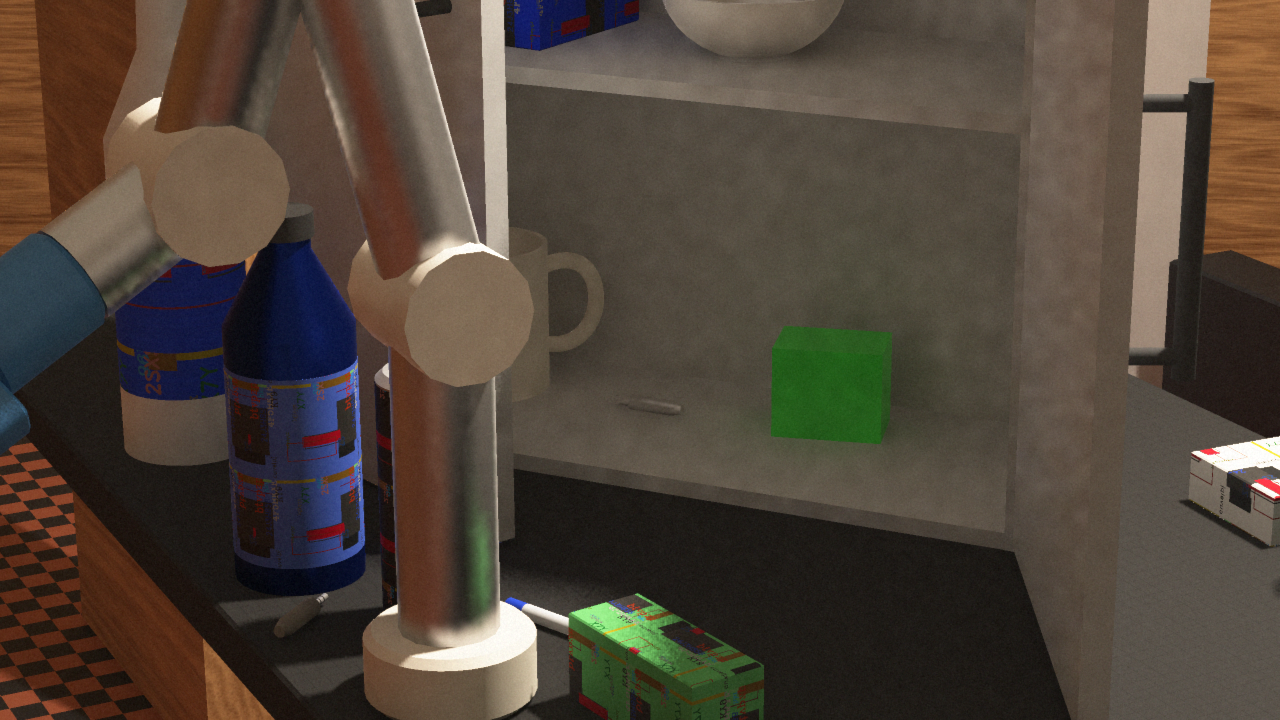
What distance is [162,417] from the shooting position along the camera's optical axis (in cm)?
154.9

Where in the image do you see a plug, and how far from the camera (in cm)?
(299,616), 133.6 cm

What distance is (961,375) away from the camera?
5.235ft

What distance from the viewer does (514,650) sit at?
1238 mm

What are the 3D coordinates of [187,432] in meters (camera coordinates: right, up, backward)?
(-0.260, -0.042, -1.551)

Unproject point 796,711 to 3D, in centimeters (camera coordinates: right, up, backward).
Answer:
(7.3, -16.3, -125.0)

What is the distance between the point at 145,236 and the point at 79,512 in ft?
6.23

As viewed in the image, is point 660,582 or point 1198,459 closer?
point 660,582

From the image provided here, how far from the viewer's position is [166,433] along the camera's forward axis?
1.55 metres

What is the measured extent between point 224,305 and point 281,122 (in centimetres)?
11.1

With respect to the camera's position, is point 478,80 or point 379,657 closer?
point 379,657

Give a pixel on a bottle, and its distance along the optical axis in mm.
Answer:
[293, 421], 1349 mm

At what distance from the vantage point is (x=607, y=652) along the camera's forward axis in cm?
122.9

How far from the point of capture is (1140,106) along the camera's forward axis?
1.13 m

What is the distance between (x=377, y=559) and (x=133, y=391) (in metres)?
0.22

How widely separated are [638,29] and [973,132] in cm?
20.2

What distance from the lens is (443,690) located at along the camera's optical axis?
1.22 m

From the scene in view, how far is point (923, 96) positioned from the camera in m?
1.40

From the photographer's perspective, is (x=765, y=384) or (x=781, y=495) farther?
(x=765, y=384)
